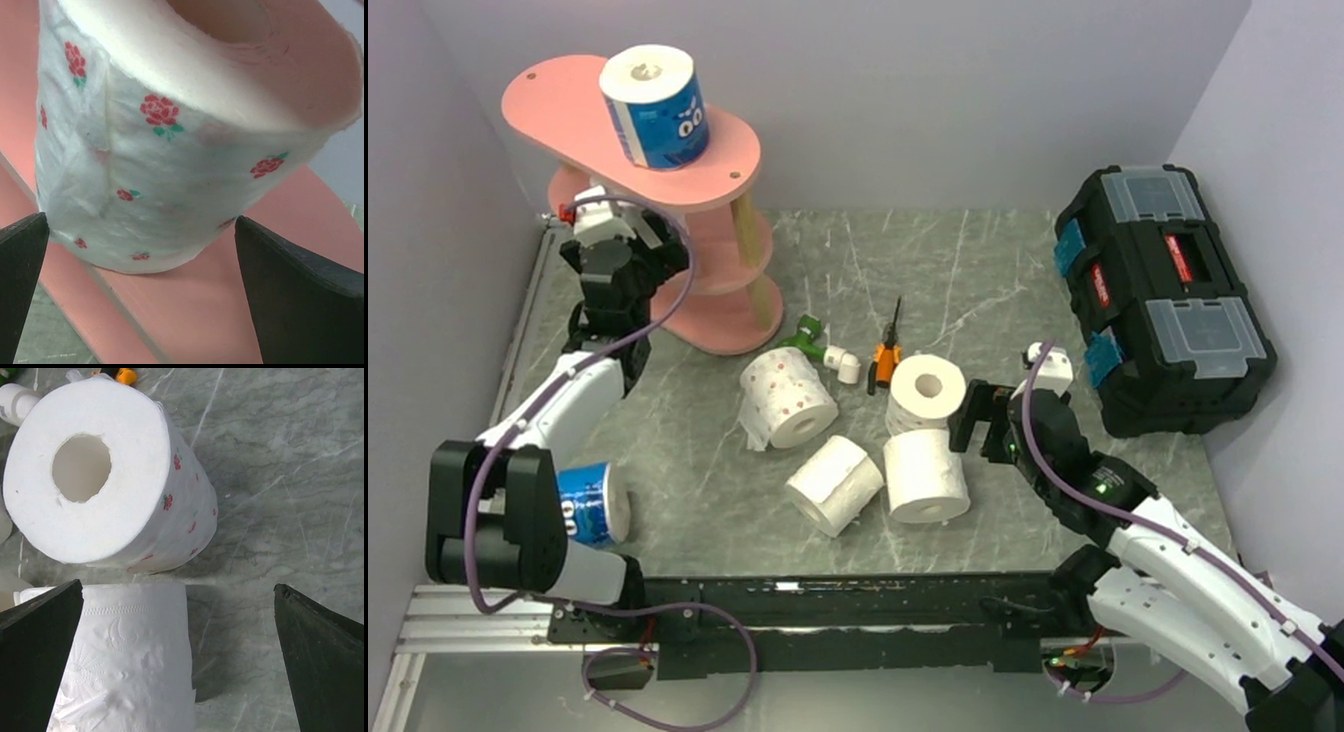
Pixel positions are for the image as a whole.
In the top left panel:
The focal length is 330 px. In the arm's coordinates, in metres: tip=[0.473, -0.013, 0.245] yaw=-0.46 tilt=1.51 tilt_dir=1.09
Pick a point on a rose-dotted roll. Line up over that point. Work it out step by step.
Rose-dotted roll: pixel (174, 129)
Where the gripper would land: (140, 222)
Offset right in the picture ≈ -0.014 m (measured in the arm's xy plane; from this camera angle, the point appears right of the landing spot)
Offset up in the picture ≈ -0.017 m (measured in the arm's xy plane; from this camera angle, the point appears above the landing spot)
Picture right, in the arm's axes = (cos(yaw), sin(yaw)) = (cos(-0.46), sin(-0.46)) = (0.896, -0.444)
Picture up, in the arm's axes = (-sin(yaw), cos(yaw)) = (0.444, 0.896)
Move = offset right × picture right + offset up × picture up = -0.014 × (0.896, -0.444) + (-0.017) × (0.444, 0.896) = (-0.020, -0.009) m
New position = tip + move = (0.473, -0.013) + (-0.020, -0.009) = (0.453, -0.022) m
Length of the move = √((-0.020)² + (-0.009)²) = 0.022 m
Already lined up (within 0.02 m)? 0.022 ≥ 0.02, so no
